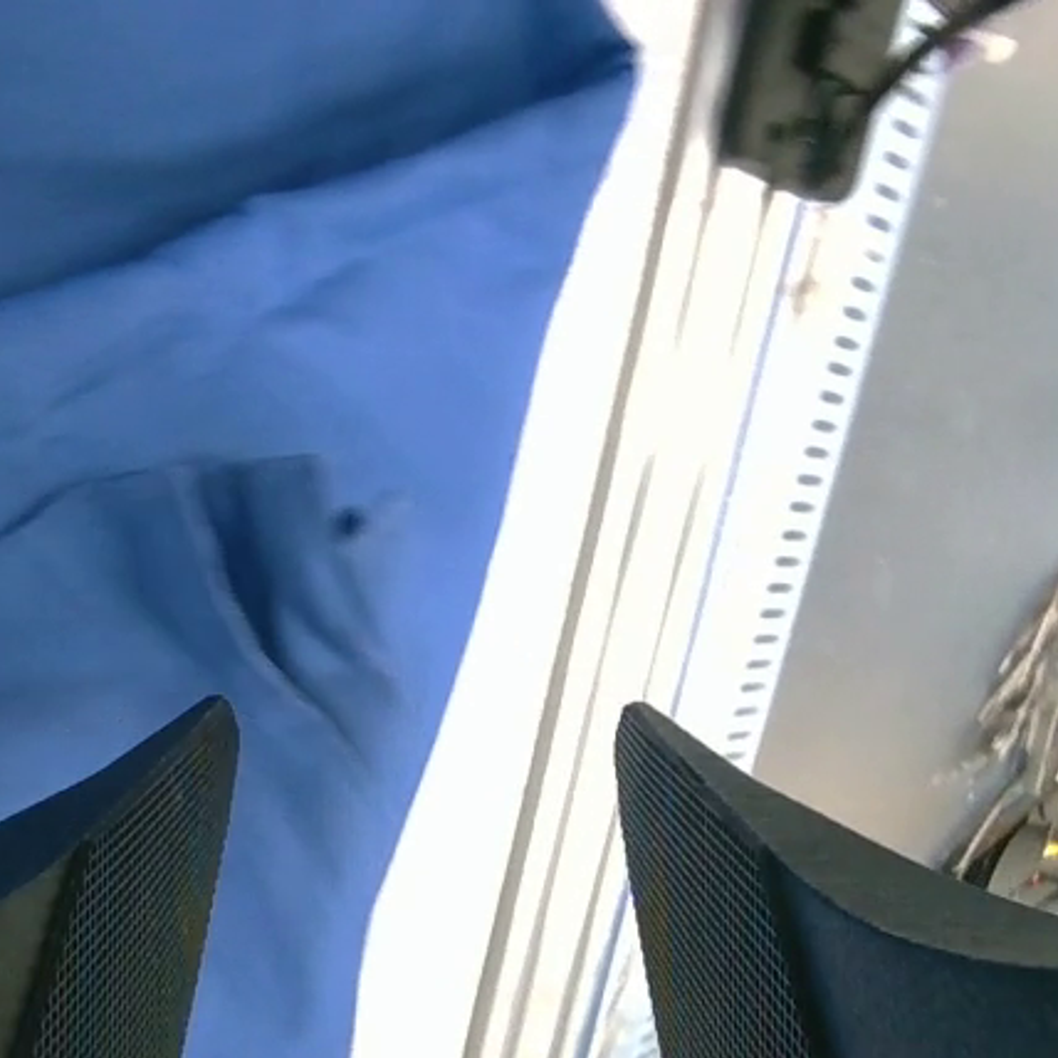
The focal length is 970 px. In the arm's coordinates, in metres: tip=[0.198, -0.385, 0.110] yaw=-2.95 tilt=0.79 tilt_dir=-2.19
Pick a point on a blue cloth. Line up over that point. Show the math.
Blue cloth: pixel (50, 517)
Where the gripper would land: (164, 560)
Offset right in the picture ≈ -0.035 m
Offset up in the picture ≈ 0.025 m
Picture right, in the arm's axes = (cos(yaw), sin(yaw)) = (cos(-2.95), sin(-2.95)) = (-0.982, -0.190)
Picture up, in the arm's axes = (-sin(yaw), cos(yaw)) = (0.190, -0.982)
Move = offset right × picture right + offset up × picture up = -0.035 × (-0.982, -0.190) + 0.025 × (0.190, -0.982) = (0.039, -0.018) m
New position = tip + move = (0.198, -0.385) + (0.039, -0.018) = (0.237, -0.403) m
Distance to move = √(0.039² + (-0.018)²) = 0.043 m
Already lined up (within 0.02 m)? 0.043 ≥ 0.02, so no
